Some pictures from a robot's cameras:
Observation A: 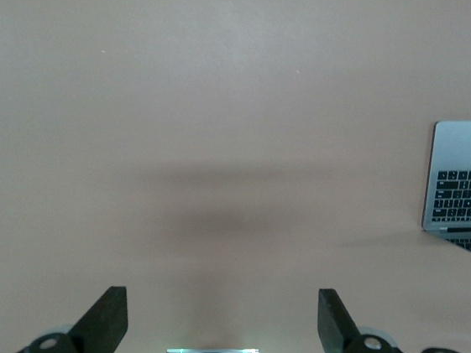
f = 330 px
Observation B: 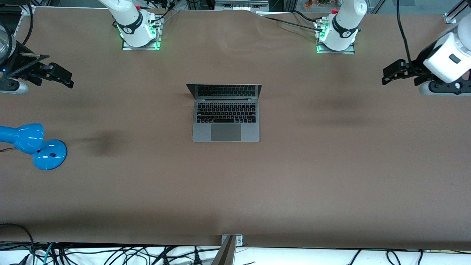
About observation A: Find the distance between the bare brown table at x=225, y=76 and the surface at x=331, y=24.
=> approximately 197 mm
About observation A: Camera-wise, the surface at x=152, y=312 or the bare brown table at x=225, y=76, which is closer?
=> the bare brown table at x=225, y=76
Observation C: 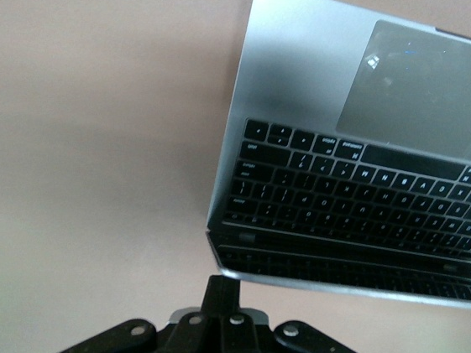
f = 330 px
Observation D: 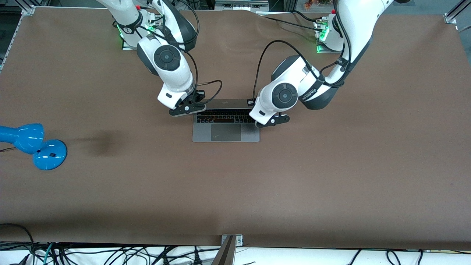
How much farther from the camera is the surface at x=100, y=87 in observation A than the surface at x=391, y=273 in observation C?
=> 272 mm
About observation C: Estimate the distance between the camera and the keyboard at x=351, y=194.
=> approximately 287 mm
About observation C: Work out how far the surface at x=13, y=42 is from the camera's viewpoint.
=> approximately 228 mm
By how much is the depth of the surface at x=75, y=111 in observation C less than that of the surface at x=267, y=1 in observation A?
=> 269 mm
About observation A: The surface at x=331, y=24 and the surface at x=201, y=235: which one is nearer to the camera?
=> the surface at x=331, y=24
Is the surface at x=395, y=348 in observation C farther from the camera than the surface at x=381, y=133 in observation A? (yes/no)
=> no
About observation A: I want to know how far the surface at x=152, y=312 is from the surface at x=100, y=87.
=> approximately 448 mm
